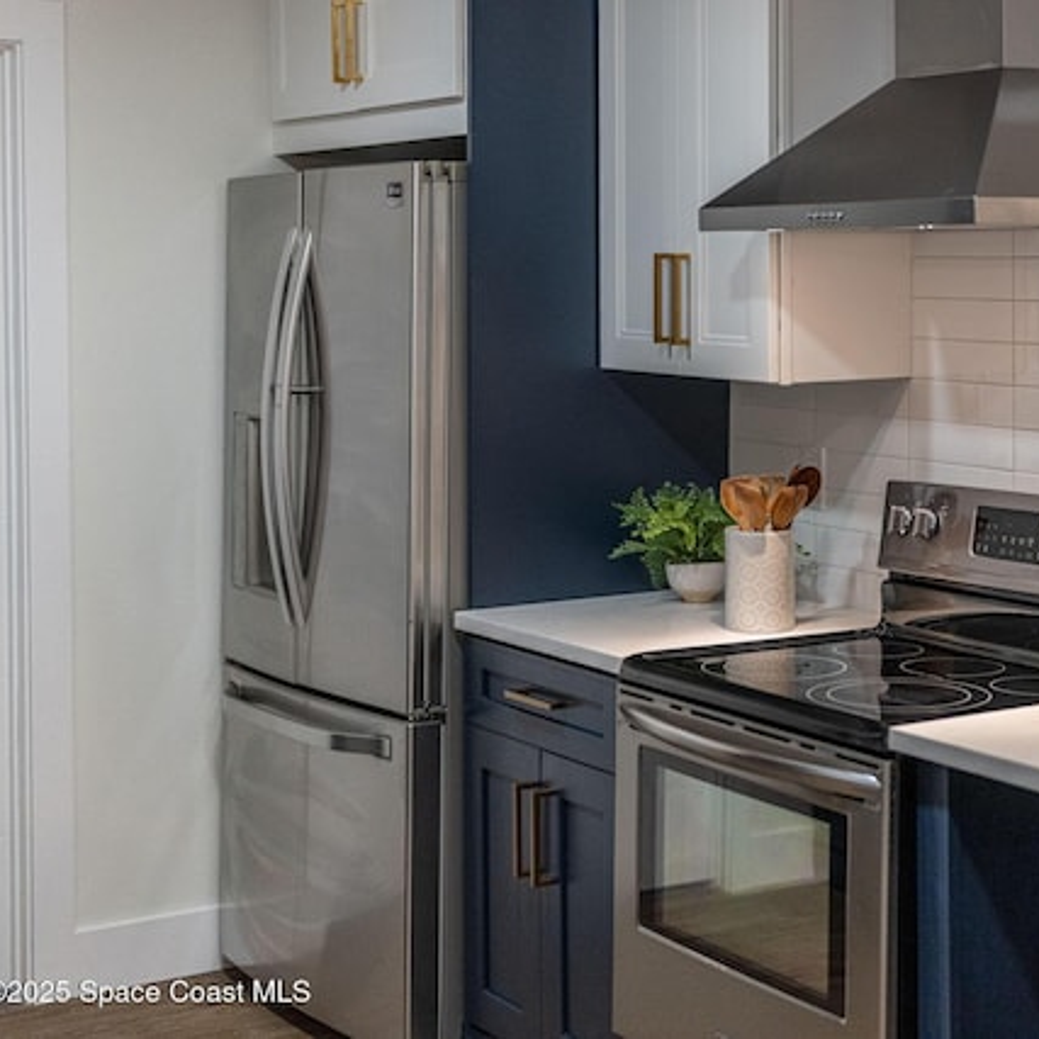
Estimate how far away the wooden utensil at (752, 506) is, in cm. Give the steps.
Opposite edges: (752, 476), (752, 530)
True size ≈ 9.4 cm
Size in the image = 530 - 476 = 54 px
Focal length ≈ 2120 px
Depth = focal length × true size / size in the image = 2120 × 9.4 / 54 = 369.0 cm
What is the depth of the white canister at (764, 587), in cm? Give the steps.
Opposite edges: (760, 531), (760, 635)
True size ≈ 17.8 cm
Size in the image = 635 - 531 = 104 px
Depth = focal length × true size / size in the image = 2120 × 17.8 / 104 = 362.8 cm
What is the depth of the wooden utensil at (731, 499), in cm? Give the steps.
Opposite edges: (734, 477), (737, 526)
True size ≈ 8.6 cm
Size in the image = √((737 - 734)² + (526 - 477)²) = 49 px
Depth = focal length × true size / size in the image = 2120 × 8.6 / 49 = 372.1 cm
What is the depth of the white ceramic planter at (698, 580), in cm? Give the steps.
Opposite edges: (666, 582), (724, 582)
True size ≈ 10.7 cm
Size in the image = 724 - 666 = 58 px
Depth = focal length × true size / size in the image = 2120 × 10.7 / 58 = 391.1 cm
